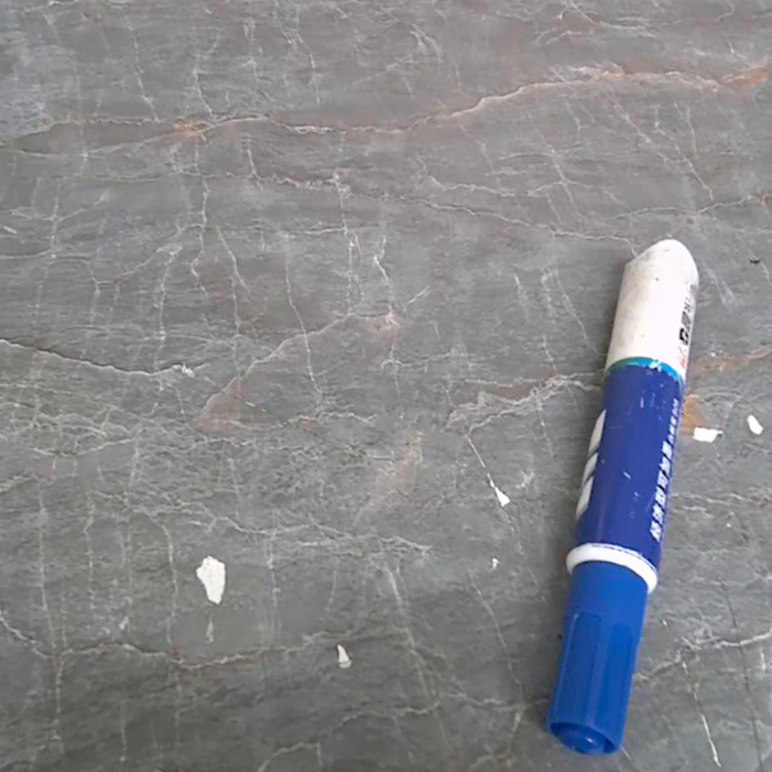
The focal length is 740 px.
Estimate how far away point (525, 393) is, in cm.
19.9
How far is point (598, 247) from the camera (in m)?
0.23
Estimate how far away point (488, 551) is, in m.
0.17
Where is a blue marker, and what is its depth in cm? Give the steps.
Pixel: (624, 490)
Opposite edges: (580, 489), (666, 501)
Span in pixels = √((666 − 580)² + (501 − 489)²) = 87 px
Actual span ≈ 1.8 cm
Distance from the camera = focal length × actual span / span in pixels = 740 × 1.8 / 87 = 15.3 cm
